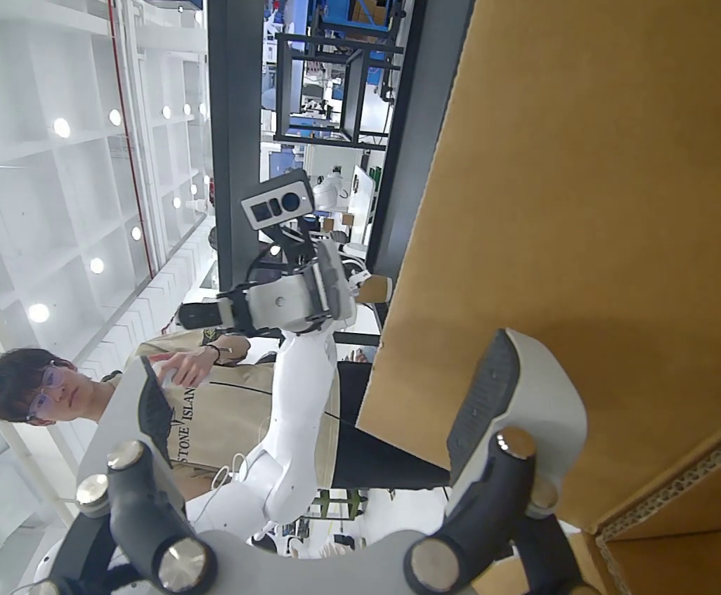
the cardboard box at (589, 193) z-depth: 8.6 centimeters
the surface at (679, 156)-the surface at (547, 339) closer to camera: the surface at (679, 156)
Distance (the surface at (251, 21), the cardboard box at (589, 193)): 67.9 centimeters
